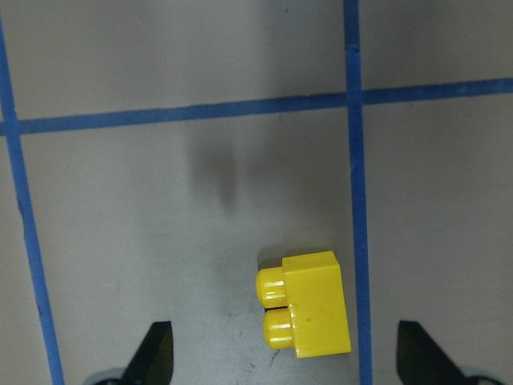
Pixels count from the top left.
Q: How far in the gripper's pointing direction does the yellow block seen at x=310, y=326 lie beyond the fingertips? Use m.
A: Still 0.082 metres.
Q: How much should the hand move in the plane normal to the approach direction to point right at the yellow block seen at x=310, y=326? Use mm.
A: Move 21 millimetres right and 40 millimetres down.
